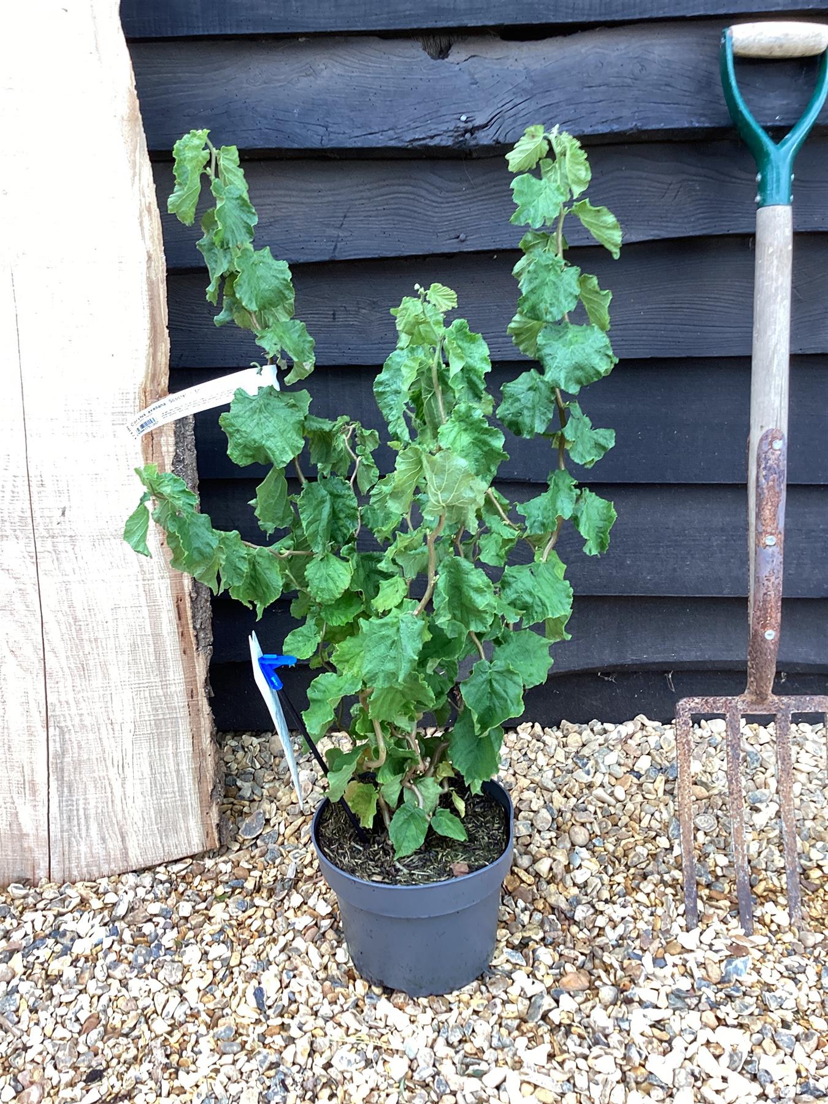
I'm about to grab the black plastic pot. How wide is it?
A: 0.8 feet
B: 0.4 feet
A
Range to the rusty fork tine at pixel (787, 811)?
A: 2.4 feet
B: 4.5 feet
B
What's the biggest dimension of the rusty fork tine at pixel (787, 811)?
A: 0.9 feet
B: 0.5 feet
A
With the gripper opened to 0.1 feet, will the rusty fork tine at pixel (787, 811) fit between the fingers?
A: Yes
B: No
A
How far does the black plastic pot lie from the point of view of this shot?
A: 2.0 feet
B: 4.0 feet
B
What is the distance between the camera and the pot rim?
A: 18.4 feet
B: 39.9 feet
C: 8.5 feet
D: 3.9 feet
D
